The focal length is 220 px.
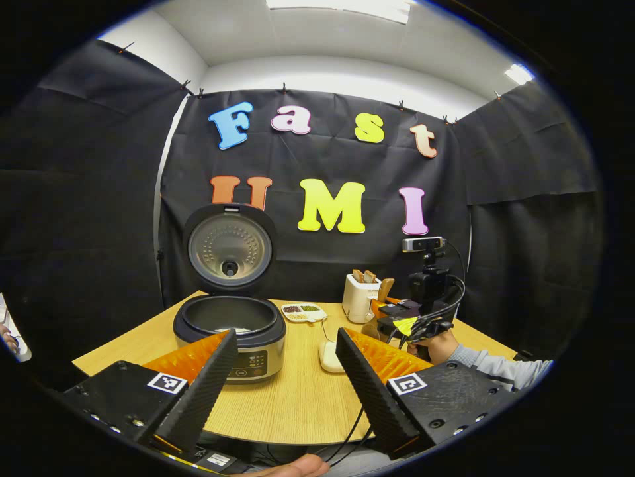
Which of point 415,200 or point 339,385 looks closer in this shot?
point 339,385

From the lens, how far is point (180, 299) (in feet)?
3.101

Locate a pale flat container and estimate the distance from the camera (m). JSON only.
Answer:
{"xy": [329, 356], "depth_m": 0.442}

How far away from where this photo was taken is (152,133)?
0.742 m

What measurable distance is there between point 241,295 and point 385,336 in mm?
362

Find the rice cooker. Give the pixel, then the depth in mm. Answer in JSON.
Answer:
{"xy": [258, 362], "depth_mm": 304}

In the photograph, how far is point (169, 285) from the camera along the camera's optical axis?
929mm

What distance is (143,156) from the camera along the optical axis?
0.731 m

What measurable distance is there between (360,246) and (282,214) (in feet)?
1.447

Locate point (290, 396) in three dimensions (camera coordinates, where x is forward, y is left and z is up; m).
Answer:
(0.299, 0.041, -0.348)

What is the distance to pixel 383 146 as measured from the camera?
1.136m

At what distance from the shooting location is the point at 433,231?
3.752 feet

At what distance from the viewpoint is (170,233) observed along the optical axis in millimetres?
930

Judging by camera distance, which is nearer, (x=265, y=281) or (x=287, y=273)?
(x=265, y=281)

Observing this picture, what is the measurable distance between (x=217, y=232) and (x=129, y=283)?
30.71 inches

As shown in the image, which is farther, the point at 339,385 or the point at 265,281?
the point at 265,281

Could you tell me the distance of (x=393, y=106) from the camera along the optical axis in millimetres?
1148

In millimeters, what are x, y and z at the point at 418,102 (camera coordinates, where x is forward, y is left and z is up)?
(1191, -836, 1206)

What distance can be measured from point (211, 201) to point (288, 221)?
42.5 centimetres
